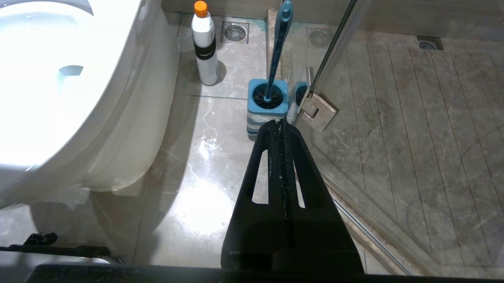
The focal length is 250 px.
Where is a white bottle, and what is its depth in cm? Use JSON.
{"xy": [203, 30], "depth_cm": 64.2}
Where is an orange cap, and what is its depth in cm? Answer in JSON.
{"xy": [198, 12], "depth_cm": 61.3}
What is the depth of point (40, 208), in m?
0.676
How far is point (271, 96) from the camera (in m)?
0.643
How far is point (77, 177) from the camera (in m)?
0.414
